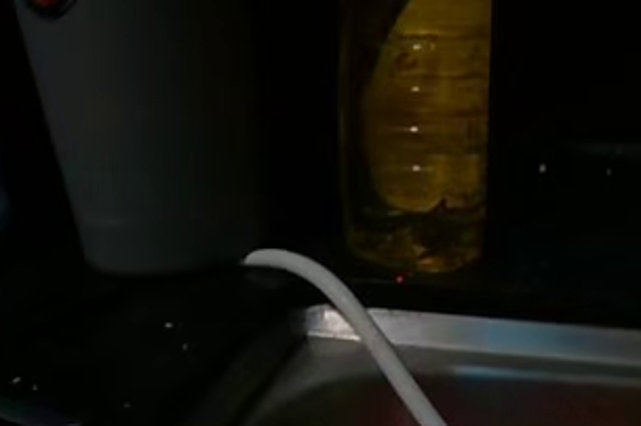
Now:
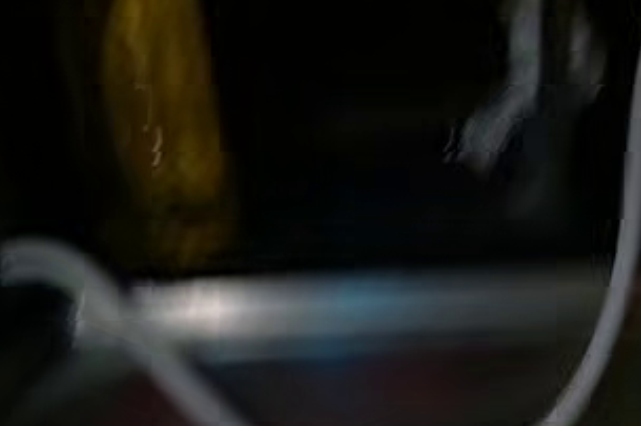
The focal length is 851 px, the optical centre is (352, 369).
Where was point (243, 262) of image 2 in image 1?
[488, 285]
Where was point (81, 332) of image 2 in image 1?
[322, 324]
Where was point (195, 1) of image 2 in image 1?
[488, 18]
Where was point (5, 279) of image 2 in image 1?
[249, 260]
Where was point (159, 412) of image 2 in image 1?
out of view
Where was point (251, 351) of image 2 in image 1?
[491, 378]
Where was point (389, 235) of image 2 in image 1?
out of view
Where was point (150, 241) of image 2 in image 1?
[392, 249]
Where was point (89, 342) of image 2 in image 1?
[327, 345]
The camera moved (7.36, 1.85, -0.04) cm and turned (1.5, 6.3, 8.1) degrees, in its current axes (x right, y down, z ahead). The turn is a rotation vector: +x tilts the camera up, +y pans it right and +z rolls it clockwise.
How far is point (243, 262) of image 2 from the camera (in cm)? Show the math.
Same point in image 1: (488, 285)
Lens distortion: small
Without the rotation = (488, 285) rotated by (-1.5, -6.3, -8.1) degrees = (382, 297)
Parallax in x = 382 - 243 = 139 px
Pixels from centre = 382 - 352 = 30 px
Depth = (focal length * move right - pixels from centre * move ahead) / parallax = (851 * 7.36 - 30 * (-0.04)) / 139 = (6263.36 - (-1.2)) / 139 = 6264.56 / 139 = 45.1 cm
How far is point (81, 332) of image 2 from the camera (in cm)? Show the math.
Same point in image 1: (322, 324)
Lens distortion: small
Without the rotation = (322, 324) rotated by (-1.5, -6.3, -8.1) degrees = (223, 357)
Parallax in x = 223 - 81 = 142 px
Pixels from centre = 223 - 352 = -129 px
Depth = (focal length * move right - pixels from centre * move ahead) / parallax = (851 * 7.36 - (-129) * (-0.04)) / 142 = (6263.36 - 5.16) / 142 = 6258.2 / 142 = 44.1 cm
